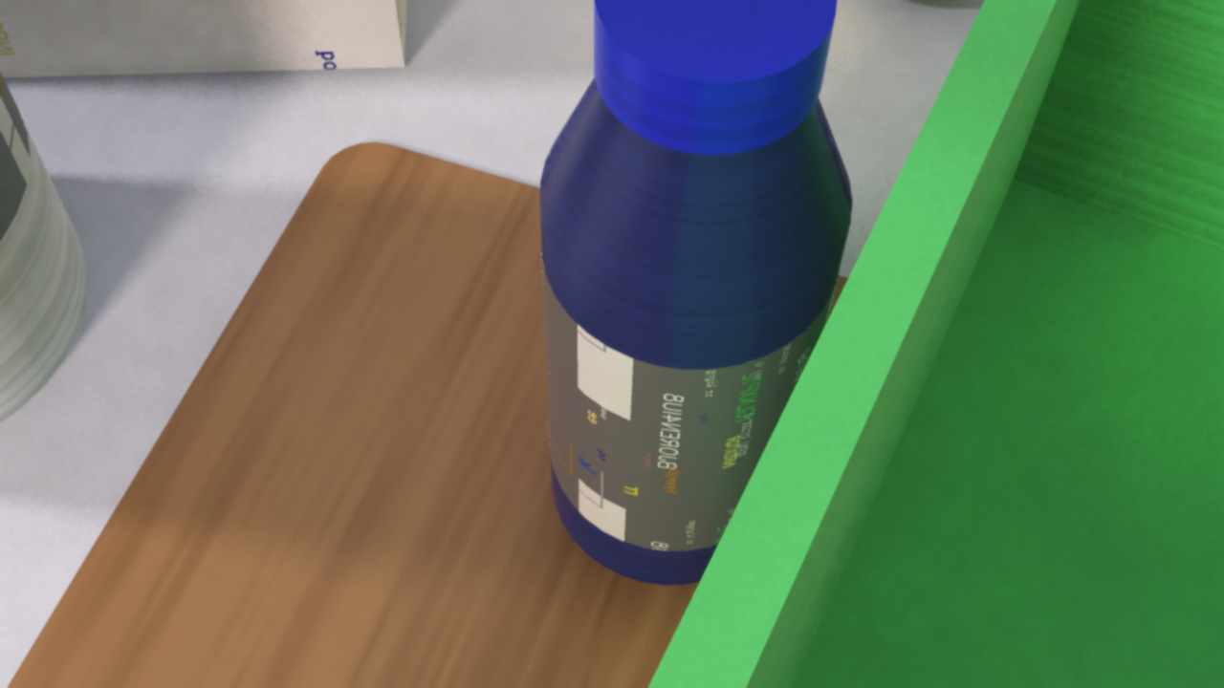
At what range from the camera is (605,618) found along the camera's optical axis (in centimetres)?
27.4

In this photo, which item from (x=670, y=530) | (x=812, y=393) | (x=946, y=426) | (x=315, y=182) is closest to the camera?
(x=812, y=393)

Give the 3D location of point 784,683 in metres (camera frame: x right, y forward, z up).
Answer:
(0.026, 0.226, -0.052)

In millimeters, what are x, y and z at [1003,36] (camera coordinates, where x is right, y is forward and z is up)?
(50, 190, 39)

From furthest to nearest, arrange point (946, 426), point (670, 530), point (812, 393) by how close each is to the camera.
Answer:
1. point (946, 426)
2. point (670, 530)
3. point (812, 393)

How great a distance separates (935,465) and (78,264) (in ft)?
0.586

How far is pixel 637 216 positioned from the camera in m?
0.197

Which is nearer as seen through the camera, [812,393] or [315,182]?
[812,393]

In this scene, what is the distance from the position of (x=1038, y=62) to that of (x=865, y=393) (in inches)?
3.24

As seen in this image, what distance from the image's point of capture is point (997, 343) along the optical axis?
1.000 feet

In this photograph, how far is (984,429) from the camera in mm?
294

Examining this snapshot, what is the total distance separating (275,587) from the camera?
0.276 m

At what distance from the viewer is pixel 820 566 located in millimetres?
190

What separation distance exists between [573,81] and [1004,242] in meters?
0.105

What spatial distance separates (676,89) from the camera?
0.178m

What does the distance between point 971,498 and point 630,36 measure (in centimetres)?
14.1

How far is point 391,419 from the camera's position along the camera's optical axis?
296mm

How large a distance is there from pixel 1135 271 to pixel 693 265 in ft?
0.504

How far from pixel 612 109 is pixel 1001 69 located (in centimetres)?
4.9

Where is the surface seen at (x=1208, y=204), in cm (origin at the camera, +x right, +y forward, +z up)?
(12.4, 30.9, 2.9)

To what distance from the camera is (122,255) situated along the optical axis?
319mm

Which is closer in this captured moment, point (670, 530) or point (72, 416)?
point (670, 530)
